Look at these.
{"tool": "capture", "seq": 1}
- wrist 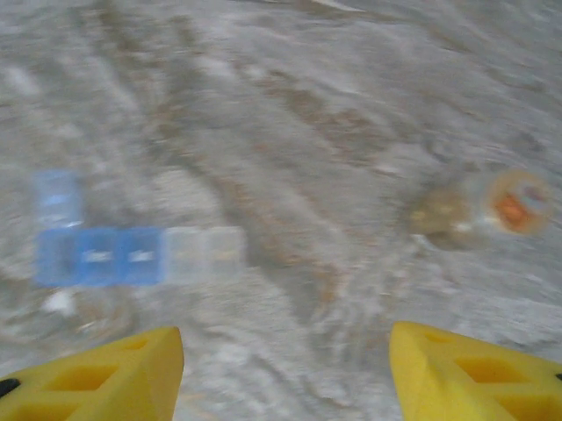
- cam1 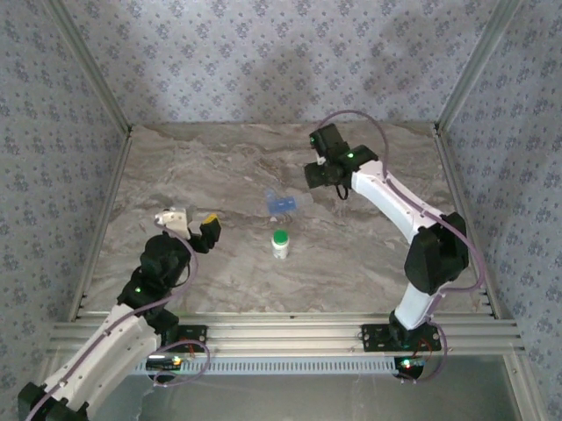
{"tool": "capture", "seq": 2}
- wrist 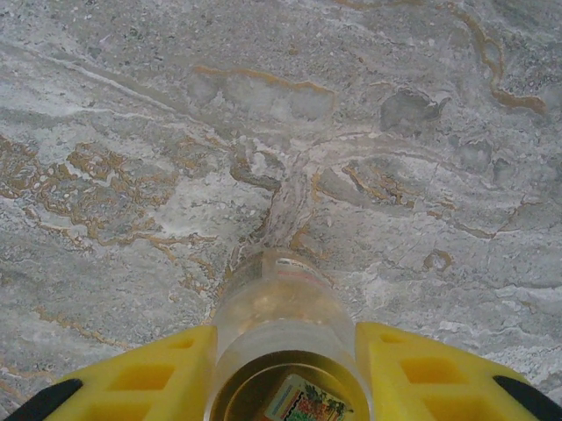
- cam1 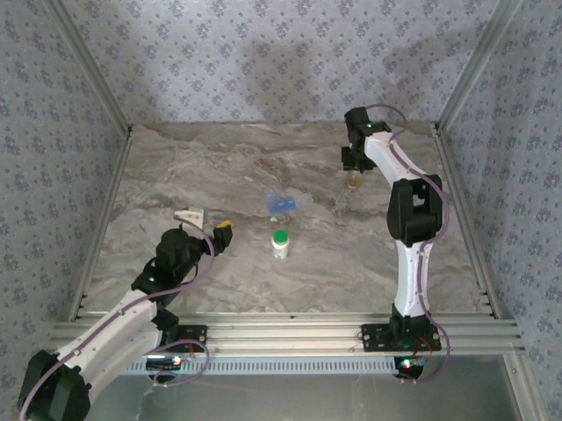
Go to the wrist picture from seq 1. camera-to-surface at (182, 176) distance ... 27.1 centimeters
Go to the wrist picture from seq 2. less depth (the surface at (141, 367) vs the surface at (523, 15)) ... the surface at (141, 367)
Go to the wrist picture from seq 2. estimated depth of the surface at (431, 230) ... 17.6 centimeters
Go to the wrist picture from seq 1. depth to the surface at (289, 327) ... 26.0 centimeters
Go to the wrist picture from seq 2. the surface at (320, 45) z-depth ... 16.4 centimeters
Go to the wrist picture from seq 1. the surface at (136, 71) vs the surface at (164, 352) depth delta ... 19.9 centimeters
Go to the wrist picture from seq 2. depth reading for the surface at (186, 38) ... 15.8 centimeters
